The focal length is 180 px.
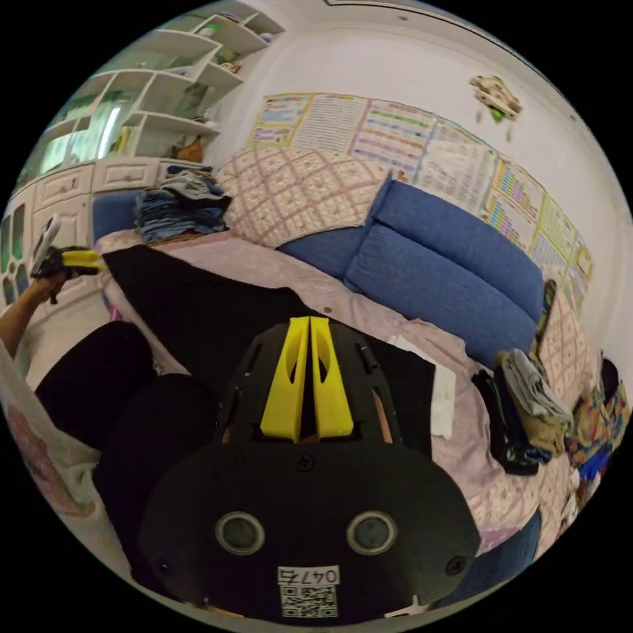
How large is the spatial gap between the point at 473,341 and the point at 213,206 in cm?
197.8

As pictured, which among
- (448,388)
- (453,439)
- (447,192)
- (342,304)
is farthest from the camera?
(447,192)

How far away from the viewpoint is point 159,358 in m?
0.391

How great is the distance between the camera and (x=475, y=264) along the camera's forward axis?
33.35 inches

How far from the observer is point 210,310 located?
0.562 metres

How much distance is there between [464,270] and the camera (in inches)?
35.06

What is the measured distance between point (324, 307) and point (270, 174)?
114.5 cm

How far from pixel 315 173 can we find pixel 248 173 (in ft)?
1.995

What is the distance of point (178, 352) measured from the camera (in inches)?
15.93

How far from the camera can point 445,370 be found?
721mm

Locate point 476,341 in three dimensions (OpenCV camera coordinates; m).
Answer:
(0.945, 0.102, 0.873)

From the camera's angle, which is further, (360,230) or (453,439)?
(360,230)

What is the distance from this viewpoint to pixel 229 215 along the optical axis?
1.222 metres

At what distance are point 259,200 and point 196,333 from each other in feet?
3.738

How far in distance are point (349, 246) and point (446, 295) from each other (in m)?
0.655

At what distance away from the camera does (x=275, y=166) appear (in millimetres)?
1083

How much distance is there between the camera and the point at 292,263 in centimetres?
113.9

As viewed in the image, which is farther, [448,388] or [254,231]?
[254,231]

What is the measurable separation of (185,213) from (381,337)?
1449mm

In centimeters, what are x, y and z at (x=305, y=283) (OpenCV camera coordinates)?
(-7.2, -21.9, 97.5)

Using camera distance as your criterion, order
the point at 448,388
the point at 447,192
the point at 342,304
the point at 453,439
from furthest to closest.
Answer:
the point at 447,192, the point at 342,304, the point at 448,388, the point at 453,439

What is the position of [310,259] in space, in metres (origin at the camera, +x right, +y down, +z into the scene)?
(-0.058, -0.432, 1.183)

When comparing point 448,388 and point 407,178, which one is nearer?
point 448,388
